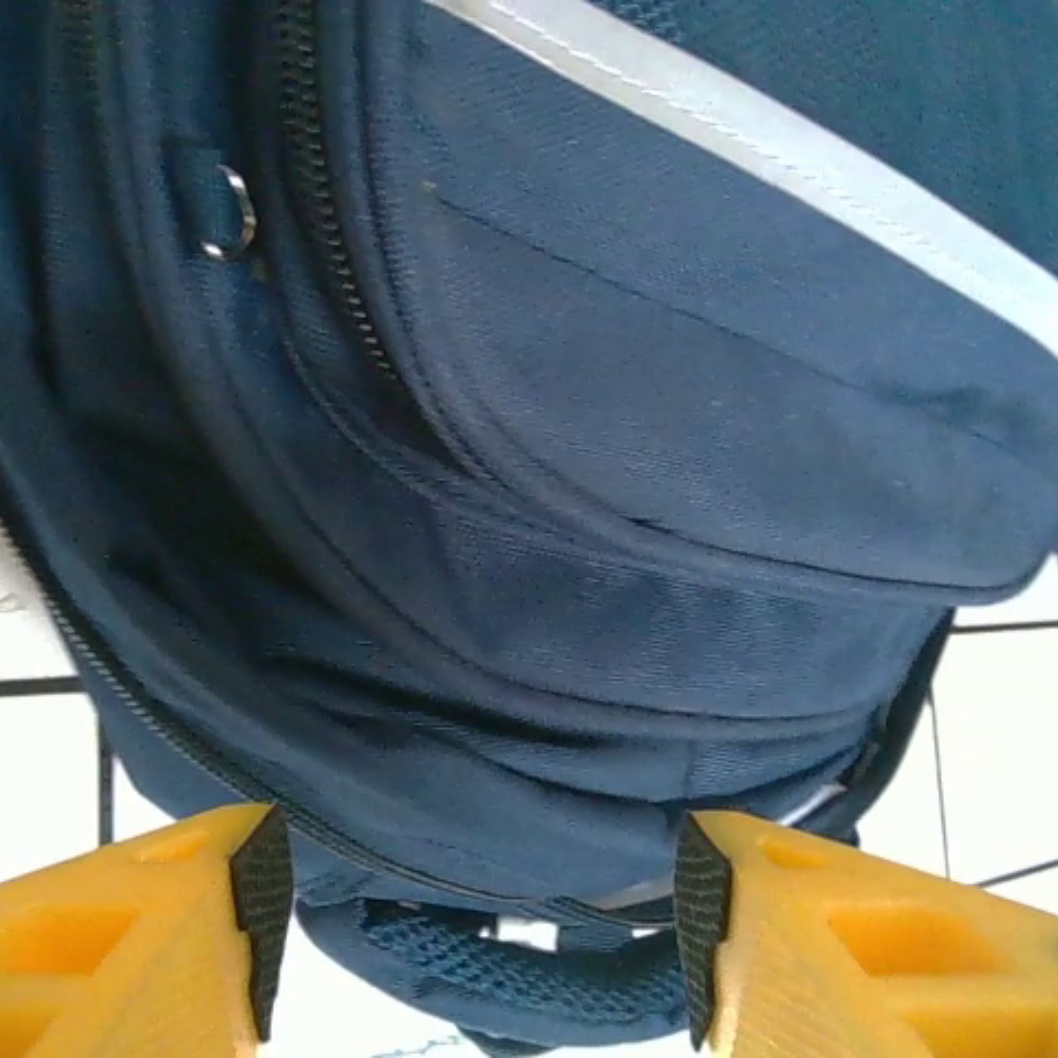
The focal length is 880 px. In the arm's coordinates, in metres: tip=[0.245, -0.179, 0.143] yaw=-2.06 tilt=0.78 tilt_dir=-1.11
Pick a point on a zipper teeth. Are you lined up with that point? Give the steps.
Zipper teeth: at (300, 109)
Spot straight below the gripper: (333, 796)
Gap right in the picture ≈ -0.023 m
Gap up in the picture ≈ 0.081 m
Picture right, in the arm's axes = (cos(yaw), sin(yaw)) = (cos(-2.06), sin(-2.06)) = (-0.470, -0.883)
Picture up, in the arm's axes = (-sin(yaw), cos(yaw)) = (0.883, -0.470)
Move = gap right * picture right + gap up * picture up = -0.023 * (-0.470, -0.883) + 0.081 * (0.883, -0.470) = (0.082, -0.018) m
Goal = tip + move = (0.245, -0.179) + (0.082, -0.018) = (0.327, -0.197) m
Distance to move = sqrt(0.082^2 + (-0.018)^2) = 0.084 m
Lined up (within 0.02 m)? 0.084 >= 0.02, so no
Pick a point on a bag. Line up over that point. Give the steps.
Bag: at (505, 419)
Spot straight below the gripper: (333, 796)
Gap right in the picture ≈ 0.006 m
Gap up in the picture ≈ 0.050 m
Picture right, in the arm's axes = (cos(yaw), sin(yaw)) = (cos(-2.06), sin(-2.06)) = (-0.470, -0.883)
Picture up, in the arm's axes = (-sin(yaw), cos(yaw)) = (0.883, -0.470)
Move = gap right * picture right + gap up * picture up = 0.006 * (-0.470, -0.883) + 0.050 * (0.883, -0.470) = (0.041, -0.029) m
Goal = tip + move = (0.245, -0.179) + (0.041, -0.029) = (0.286, -0.208) m
Distance to move = sqrt(0.041^2 + (-0.029)^2) = 0.050 m
Lined up before the move (within 0.02 m)? 0.050 >= 0.02, so no
